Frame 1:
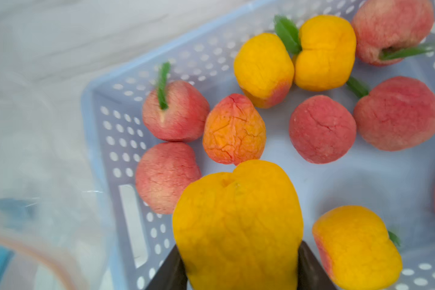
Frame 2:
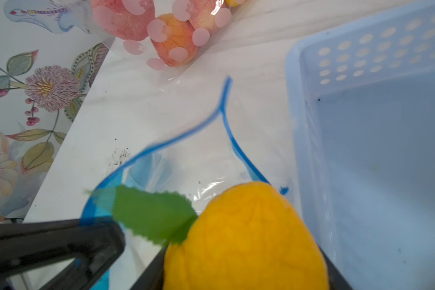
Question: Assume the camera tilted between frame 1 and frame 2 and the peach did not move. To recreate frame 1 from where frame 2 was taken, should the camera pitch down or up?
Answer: Up

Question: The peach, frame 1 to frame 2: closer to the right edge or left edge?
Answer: Left edge

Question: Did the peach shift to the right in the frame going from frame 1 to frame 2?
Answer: No

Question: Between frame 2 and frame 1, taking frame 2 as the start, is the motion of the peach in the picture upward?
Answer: No

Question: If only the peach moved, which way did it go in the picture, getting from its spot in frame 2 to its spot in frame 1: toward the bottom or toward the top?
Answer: Toward the bottom

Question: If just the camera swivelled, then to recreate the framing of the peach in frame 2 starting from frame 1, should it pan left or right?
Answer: Right

